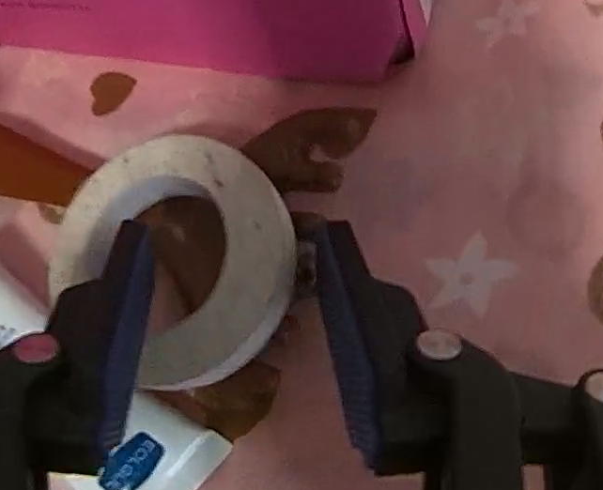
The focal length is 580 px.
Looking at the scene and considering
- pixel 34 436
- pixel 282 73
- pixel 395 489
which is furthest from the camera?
pixel 282 73

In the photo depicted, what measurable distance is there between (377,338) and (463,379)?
0.62 inches

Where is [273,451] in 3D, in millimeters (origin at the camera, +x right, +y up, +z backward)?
(-5, -48, -128)

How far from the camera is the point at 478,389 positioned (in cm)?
7.5

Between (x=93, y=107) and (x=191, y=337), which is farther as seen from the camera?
(x=93, y=107)

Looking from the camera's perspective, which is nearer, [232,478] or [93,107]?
[232,478]

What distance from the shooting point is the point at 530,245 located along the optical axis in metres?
0.13

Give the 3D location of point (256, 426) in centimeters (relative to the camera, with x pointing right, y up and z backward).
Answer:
(-0.9, -4.3, -13.1)

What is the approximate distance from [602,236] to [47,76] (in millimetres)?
183

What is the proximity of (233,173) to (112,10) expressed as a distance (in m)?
0.07

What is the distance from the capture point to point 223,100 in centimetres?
16.4

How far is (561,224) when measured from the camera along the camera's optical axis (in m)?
0.13

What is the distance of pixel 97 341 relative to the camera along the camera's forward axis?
0.08 m

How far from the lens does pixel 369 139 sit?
148mm

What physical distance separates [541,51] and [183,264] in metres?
0.11

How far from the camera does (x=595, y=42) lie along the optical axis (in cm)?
14.0

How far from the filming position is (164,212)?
0.15 meters

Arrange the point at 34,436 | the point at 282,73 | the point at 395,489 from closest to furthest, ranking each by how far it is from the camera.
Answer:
1. the point at 34,436
2. the point at 395,489
3. the point at 282,73

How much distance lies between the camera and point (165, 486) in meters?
0.12

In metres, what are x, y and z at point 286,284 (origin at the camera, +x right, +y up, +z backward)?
(-0.003, -0.009, -0.124)

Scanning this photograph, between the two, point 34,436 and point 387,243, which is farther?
point 387,243

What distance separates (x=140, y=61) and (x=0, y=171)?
0.191ft

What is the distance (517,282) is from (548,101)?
0.05 meters
